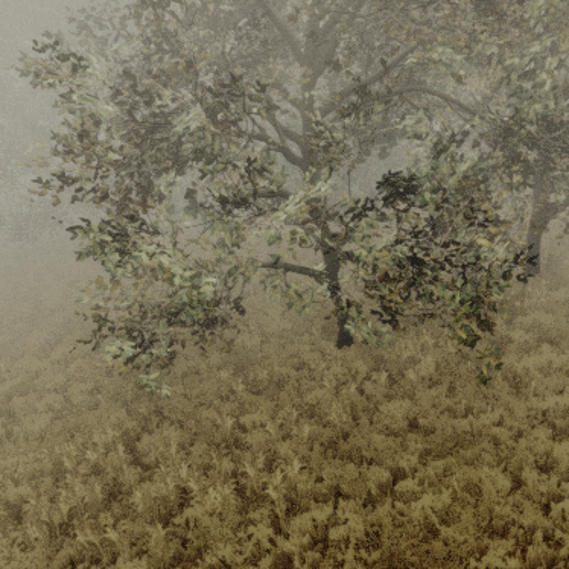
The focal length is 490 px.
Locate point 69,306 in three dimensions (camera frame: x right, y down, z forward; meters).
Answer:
(-7.55, 0.90, 18.51)

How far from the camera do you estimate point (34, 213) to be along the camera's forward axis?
30278 mm

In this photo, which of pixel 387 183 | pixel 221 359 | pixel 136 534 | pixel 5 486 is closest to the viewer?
pixel 387 183

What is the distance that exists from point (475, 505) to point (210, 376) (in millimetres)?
6670

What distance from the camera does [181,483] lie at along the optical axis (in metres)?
8.13

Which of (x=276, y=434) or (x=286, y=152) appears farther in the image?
(x=286, y=152)

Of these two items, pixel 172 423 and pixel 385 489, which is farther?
pixel 172 423

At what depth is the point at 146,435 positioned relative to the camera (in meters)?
9.52

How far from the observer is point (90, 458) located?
9186 mm

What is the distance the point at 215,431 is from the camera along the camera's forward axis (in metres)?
9.41

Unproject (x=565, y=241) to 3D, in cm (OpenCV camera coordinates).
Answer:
(951, -144, 1555)

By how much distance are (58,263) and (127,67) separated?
722 inches

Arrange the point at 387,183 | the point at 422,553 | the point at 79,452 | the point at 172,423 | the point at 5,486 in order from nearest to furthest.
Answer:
the point at 422,553 → the point at 387,183 → the point at 5,486 → the point at 79,452 → the point at 172,423

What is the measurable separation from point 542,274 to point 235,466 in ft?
32.2

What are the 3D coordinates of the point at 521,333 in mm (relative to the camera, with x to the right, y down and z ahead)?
(5402, 1144, 10440)

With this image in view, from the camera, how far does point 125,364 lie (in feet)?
31.0

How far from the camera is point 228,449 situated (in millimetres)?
9247

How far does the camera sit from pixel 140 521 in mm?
7299

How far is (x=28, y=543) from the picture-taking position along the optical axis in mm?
7391

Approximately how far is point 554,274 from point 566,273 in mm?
1517

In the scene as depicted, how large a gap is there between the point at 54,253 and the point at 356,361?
25.4m

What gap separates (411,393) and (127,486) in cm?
542

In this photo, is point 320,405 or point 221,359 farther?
point 221,359
